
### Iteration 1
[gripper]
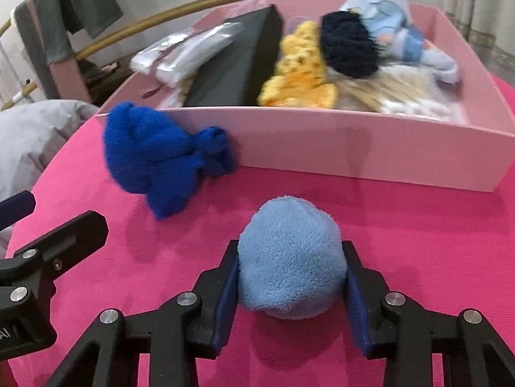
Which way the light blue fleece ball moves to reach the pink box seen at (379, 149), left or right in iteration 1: right.
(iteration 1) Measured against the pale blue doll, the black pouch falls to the left in the image.

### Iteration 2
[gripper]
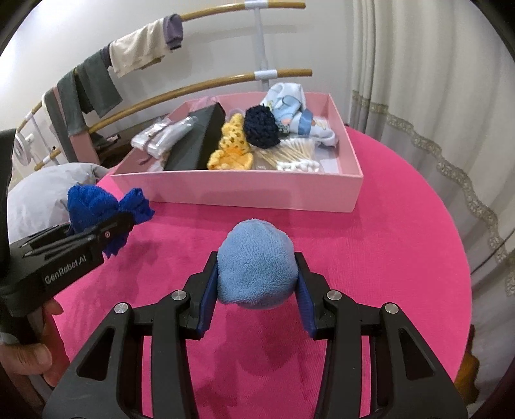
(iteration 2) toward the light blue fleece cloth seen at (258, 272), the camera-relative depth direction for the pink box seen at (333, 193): closer
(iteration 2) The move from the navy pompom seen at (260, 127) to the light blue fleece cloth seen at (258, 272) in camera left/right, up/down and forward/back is 0.004 meters left, 0.122 meters down and 0.124 meters back.
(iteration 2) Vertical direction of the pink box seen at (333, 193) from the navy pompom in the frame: down
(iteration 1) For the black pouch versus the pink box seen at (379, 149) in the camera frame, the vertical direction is up.
